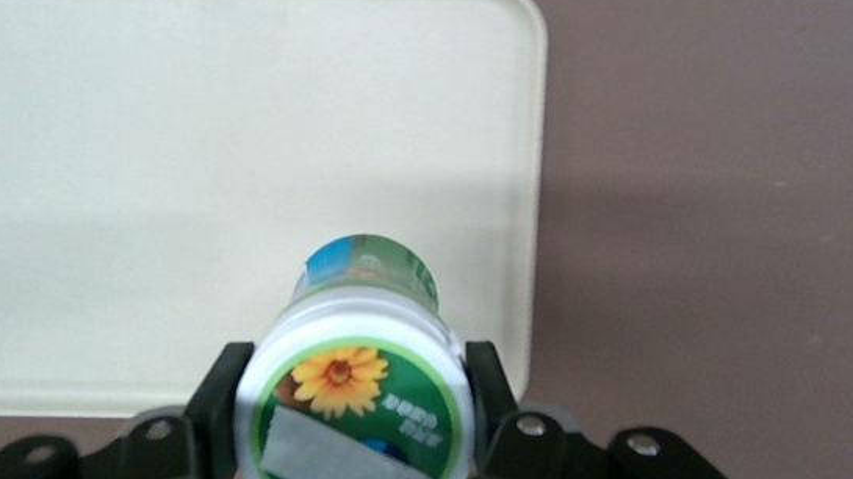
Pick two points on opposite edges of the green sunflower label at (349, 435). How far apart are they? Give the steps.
Physical span ~ 4.4 cm
Edges: (252, 435), (457, 435)
Span in pixels = 457 - 252 = 205 px
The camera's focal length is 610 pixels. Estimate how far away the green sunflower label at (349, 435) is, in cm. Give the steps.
Depth = focal length * physical span / span in pixels = 610 * 4.4 / 205 = 13.1 cm
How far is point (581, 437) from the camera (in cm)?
11.0
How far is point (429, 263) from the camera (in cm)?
36.8
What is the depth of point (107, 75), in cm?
35.1
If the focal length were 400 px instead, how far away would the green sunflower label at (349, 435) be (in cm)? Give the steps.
Depth = focal length * physical span / span in pixels = 400 * 4.4 / 205 = 8.6 cm
